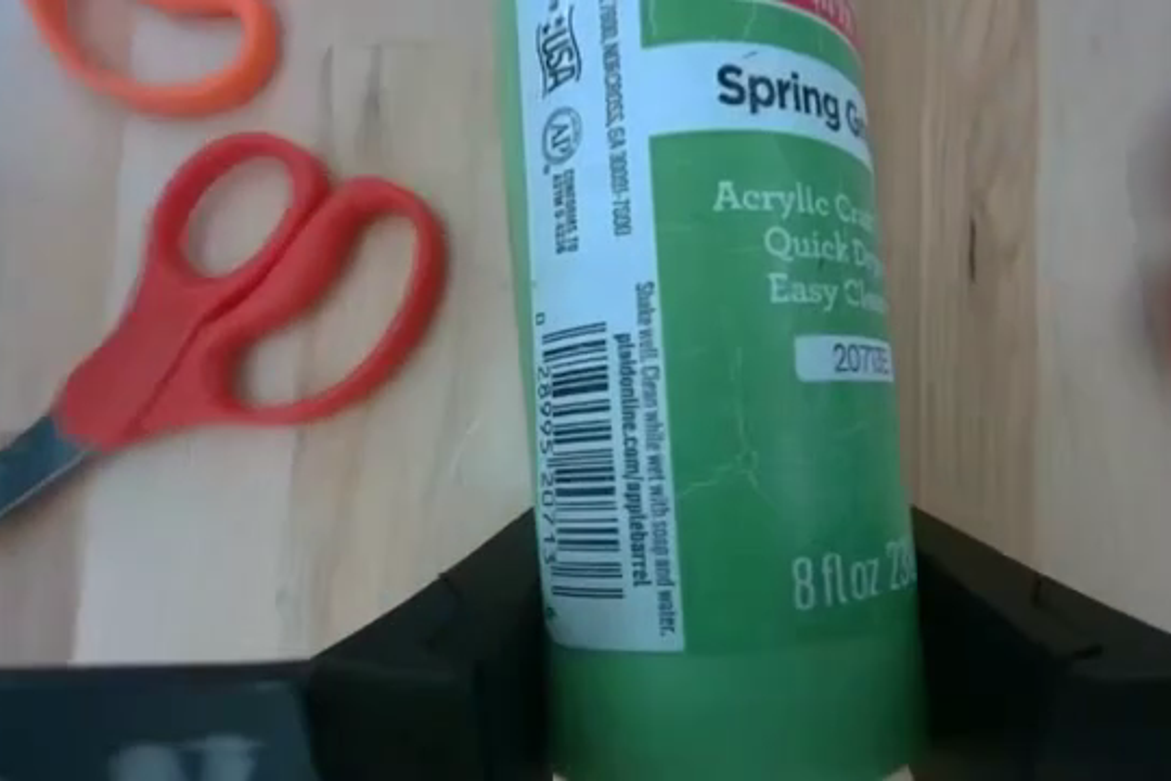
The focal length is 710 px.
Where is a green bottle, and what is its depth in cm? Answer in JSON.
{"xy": [727, 532], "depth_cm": 6.5}
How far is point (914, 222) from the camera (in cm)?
11.6
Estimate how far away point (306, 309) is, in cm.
13.1
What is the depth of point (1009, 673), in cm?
6.5
